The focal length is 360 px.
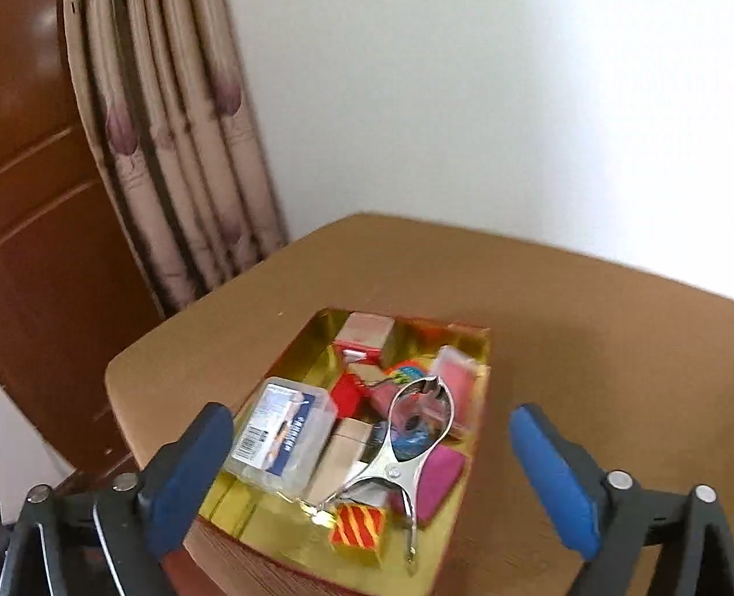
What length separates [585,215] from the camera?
0.466 metres

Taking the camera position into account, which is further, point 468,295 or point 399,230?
point 399,230

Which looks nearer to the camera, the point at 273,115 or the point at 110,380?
the point at 110,380

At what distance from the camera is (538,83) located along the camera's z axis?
0.407 metres

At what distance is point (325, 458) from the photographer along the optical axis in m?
0.273

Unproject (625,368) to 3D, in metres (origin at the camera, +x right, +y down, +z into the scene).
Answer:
(0.292, 0.078, 0.320)

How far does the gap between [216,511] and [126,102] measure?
0.886 metres

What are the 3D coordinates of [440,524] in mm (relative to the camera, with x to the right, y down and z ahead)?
(56, 175, 231)

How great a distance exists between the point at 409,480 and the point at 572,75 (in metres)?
0.532

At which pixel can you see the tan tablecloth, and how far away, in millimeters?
(633, 375), 309 millimeters

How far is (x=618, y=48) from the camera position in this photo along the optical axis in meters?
0.294

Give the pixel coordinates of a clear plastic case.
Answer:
[280,435]

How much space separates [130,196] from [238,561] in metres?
0.840

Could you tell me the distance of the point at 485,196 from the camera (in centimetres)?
57.4

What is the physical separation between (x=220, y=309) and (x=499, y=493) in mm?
466

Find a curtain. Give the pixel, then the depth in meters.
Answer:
(172, 146), 0.751 meters

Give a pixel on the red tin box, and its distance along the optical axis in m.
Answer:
(400, 585), 0.193 m

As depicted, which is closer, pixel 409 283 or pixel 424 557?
pixel 424 557

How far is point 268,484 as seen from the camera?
0.252 meters

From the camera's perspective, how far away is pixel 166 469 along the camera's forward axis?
76mm

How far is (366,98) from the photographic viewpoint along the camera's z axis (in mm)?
618
